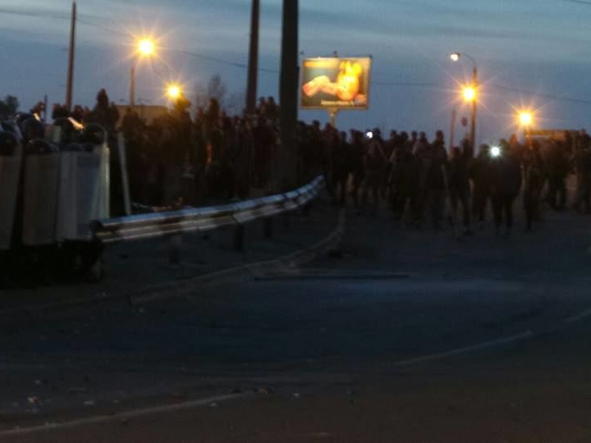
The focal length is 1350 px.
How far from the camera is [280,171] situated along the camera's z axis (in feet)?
85.7

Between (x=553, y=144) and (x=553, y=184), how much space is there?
1.11m

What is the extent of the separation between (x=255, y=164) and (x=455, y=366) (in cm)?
1861

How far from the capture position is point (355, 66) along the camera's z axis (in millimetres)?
73833

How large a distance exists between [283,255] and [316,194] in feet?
29.5

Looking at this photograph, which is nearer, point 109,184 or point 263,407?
point 263,407

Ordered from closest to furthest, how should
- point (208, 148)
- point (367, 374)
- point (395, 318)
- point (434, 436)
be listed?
point (434, 436)
point (367, 374)
point (395, 318)
point (208, 148)

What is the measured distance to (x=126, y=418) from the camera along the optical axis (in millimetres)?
8558

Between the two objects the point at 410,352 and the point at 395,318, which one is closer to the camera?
the point at 410,352

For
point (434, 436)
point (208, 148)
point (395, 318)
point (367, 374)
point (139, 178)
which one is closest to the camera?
point (434, 436)

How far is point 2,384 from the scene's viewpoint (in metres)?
9.55

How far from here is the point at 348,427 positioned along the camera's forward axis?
845 centimetres

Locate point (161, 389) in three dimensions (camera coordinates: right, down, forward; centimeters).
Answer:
(-96, 120, 970)

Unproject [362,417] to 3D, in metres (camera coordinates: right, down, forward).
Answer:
(0.43, 1.27, 8.82)

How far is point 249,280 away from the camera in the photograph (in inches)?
706

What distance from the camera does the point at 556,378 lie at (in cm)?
1050

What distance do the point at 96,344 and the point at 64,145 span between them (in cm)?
396

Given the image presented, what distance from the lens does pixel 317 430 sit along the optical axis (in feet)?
27.4

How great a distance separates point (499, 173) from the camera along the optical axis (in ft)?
91.4

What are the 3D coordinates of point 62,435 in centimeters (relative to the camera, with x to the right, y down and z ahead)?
(-138, 127, 800)

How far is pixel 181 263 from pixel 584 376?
8.16 meters

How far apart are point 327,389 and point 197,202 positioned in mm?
16394

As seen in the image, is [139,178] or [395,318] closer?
[395,318]
